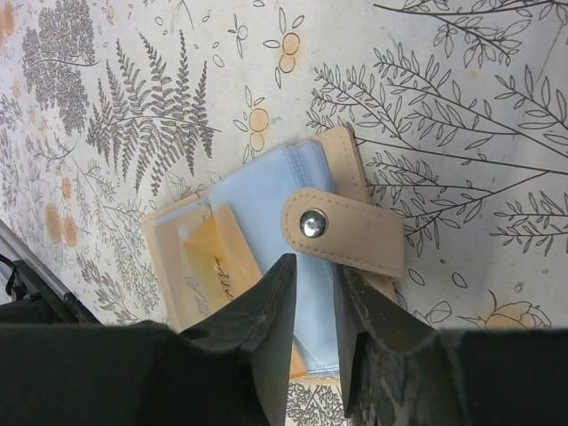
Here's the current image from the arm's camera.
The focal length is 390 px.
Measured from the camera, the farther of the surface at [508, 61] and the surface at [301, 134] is the surface at [301, 134].
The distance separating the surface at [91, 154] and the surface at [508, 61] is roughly 29 cm.
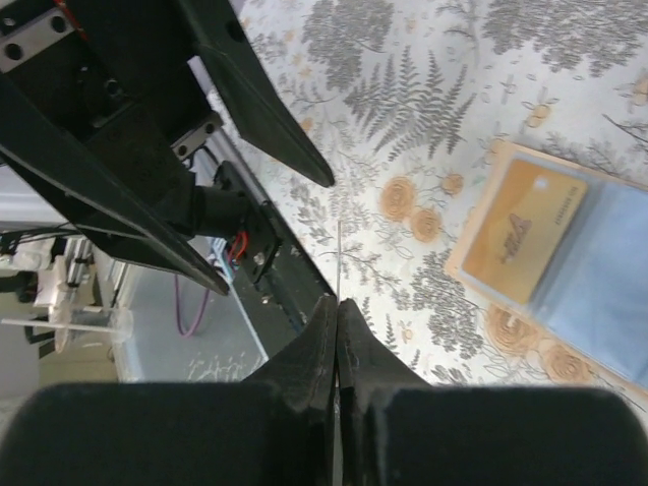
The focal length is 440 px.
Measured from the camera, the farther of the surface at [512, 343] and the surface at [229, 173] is the surface at [229, 173].
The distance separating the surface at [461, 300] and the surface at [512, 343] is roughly 5 cm.
